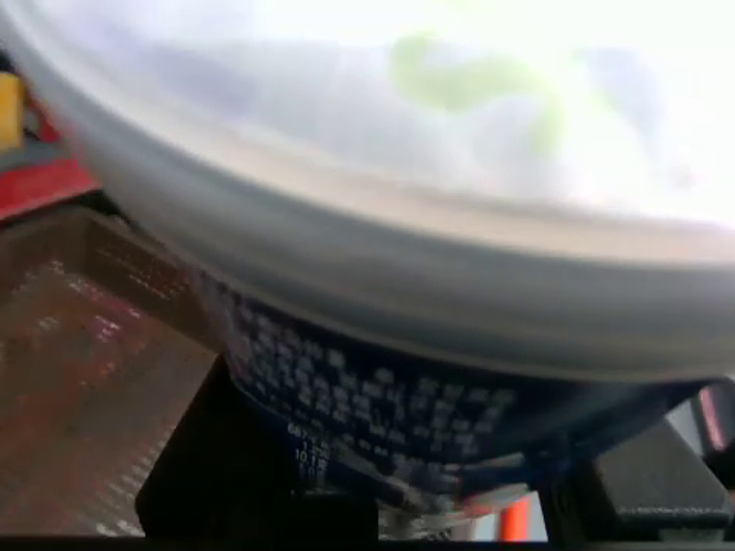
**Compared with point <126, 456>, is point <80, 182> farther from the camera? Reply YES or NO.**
YES.

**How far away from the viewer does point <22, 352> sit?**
48 centimetres.

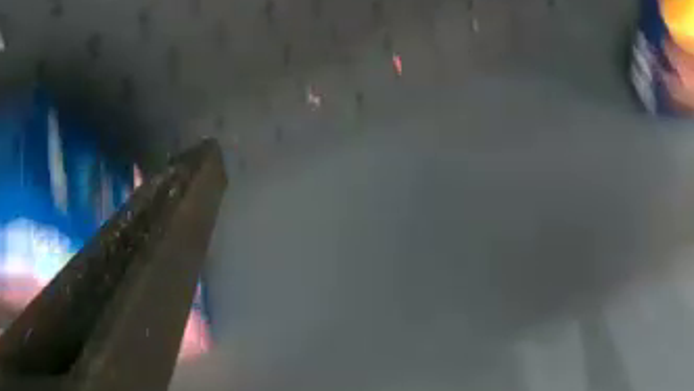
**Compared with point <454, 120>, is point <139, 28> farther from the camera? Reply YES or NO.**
NO.

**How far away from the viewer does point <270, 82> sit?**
36 centimetres.

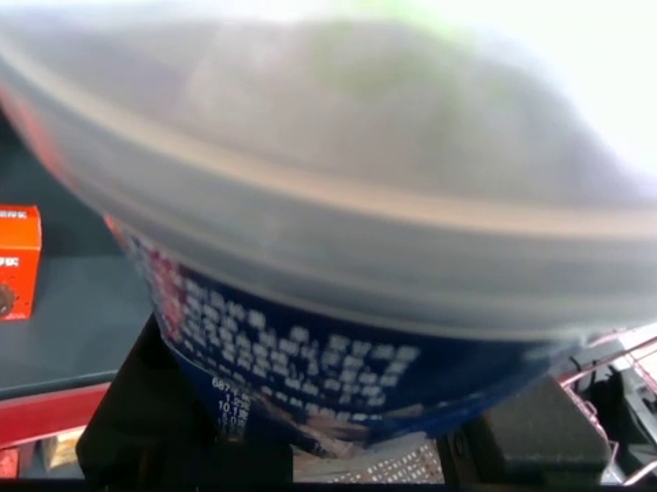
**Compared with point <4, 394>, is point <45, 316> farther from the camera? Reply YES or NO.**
YES.

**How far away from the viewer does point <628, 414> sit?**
201 centimetres.

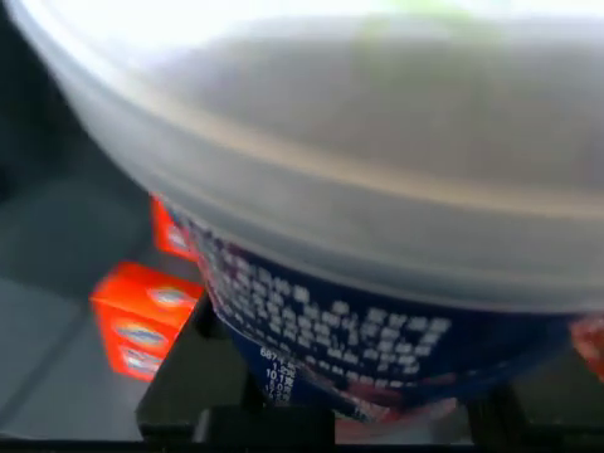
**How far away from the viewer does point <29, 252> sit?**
42 centimetres.

